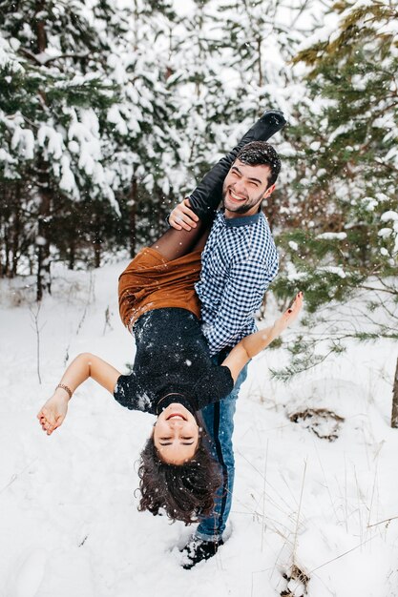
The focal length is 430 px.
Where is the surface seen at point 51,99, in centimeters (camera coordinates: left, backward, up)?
(228, -669, 306)

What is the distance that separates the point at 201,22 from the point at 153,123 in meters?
5.79

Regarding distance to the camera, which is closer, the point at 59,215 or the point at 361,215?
the point at 361,215

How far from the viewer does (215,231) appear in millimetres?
2594

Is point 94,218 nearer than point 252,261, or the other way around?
point 252,261

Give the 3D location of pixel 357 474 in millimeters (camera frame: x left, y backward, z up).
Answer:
(-1249, -3428, -1388)

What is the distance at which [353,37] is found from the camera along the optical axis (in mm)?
3750

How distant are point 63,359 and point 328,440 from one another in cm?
400

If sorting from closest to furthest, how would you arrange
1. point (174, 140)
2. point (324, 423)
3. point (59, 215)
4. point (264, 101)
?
point (324, 423)
point (264, 101)
point (174, 140)
point (59, 215)

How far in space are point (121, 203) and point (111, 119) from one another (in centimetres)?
431

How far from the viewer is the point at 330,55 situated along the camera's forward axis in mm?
3854

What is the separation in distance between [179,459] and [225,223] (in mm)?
1320

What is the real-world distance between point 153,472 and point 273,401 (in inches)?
112

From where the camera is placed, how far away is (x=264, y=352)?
6047 millimetres

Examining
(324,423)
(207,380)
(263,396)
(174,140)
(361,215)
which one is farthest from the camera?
(174,140)

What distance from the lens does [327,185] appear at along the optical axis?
4895 millimetres

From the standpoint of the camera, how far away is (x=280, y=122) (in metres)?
2.97

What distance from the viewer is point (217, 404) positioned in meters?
2.76

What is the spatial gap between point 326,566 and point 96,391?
3.33m

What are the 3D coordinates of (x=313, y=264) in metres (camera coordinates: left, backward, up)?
(-1.10, -4.19, 0.33)

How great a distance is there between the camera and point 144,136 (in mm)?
9117

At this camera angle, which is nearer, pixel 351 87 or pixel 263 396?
pixel 351 87

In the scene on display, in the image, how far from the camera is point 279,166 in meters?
2.58
